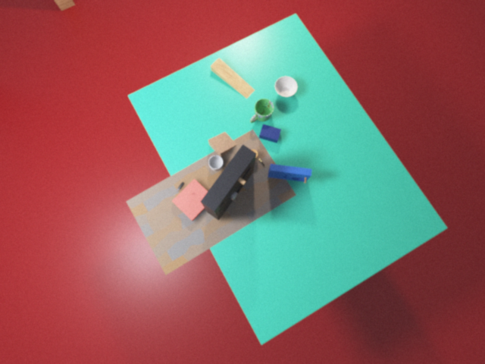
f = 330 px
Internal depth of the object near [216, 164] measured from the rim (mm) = 34
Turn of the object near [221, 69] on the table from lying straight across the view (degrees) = 41
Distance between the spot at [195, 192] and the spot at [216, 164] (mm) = 132
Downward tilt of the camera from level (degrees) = 76
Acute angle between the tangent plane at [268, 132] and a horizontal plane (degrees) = 0
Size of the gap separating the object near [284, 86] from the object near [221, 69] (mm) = 83
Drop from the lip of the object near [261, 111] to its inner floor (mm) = 51
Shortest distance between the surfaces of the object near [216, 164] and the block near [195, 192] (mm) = 68
